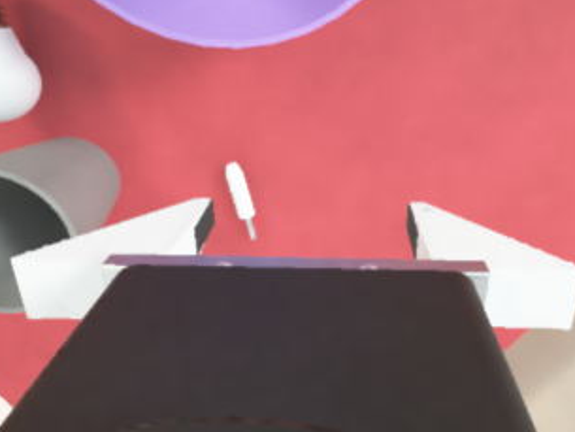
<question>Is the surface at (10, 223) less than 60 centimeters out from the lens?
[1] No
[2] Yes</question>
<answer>2</answer>
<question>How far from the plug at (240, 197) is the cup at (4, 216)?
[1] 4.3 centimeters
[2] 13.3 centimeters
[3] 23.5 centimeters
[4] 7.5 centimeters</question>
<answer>2</answer>
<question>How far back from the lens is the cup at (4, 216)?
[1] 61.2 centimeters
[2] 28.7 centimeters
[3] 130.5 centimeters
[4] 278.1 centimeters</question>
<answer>2</answer>
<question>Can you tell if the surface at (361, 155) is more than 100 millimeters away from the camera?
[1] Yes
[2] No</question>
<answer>1</answer>
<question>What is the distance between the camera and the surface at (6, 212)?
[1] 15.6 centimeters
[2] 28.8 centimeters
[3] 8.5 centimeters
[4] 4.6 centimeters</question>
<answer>2</answer>
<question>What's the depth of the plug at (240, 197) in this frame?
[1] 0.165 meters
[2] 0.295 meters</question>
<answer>2</answer>
